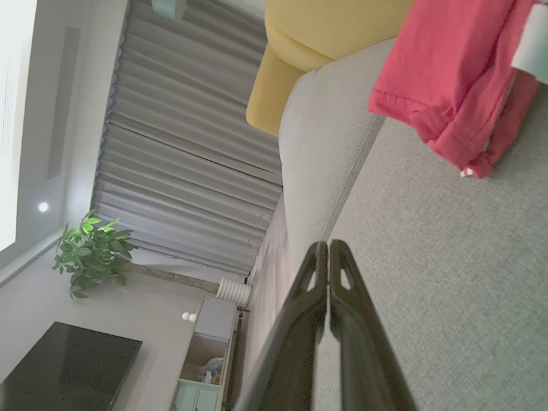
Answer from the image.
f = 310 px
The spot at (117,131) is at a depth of 3.7 m.
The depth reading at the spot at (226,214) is 4.0 m.
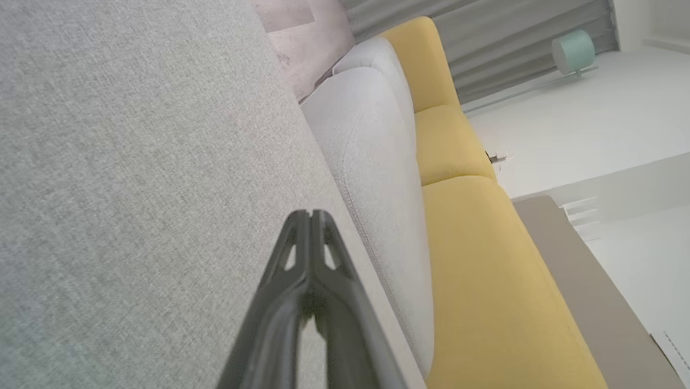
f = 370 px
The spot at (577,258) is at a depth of 1.5 m.
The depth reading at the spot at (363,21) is 3.3 m.
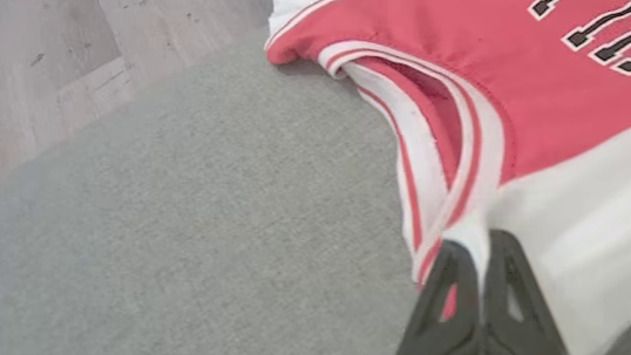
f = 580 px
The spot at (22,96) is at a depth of 1.2 m.
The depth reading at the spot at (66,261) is 0.3 m.
